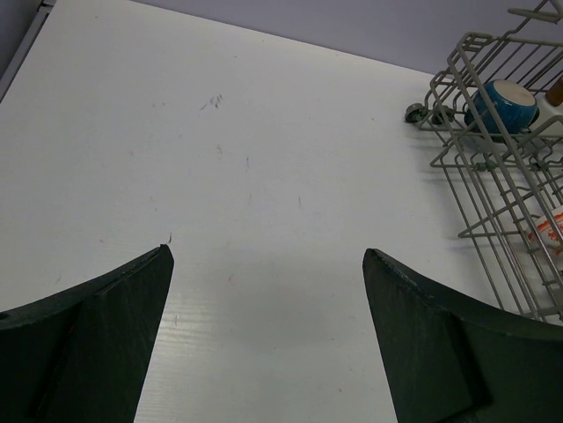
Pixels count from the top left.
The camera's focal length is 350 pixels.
| distance from camera to the blue mug near <505, 102> (centimeters) | 47.0 |
| depth order point <227, 264> vs point <233, 400> - farther | point <227, 264> |
| closer: point <24, 193> or point <208, 105> | point <24, 193> |
| point <343, 199> depth (from camera) (centimeters) | 46.0 |
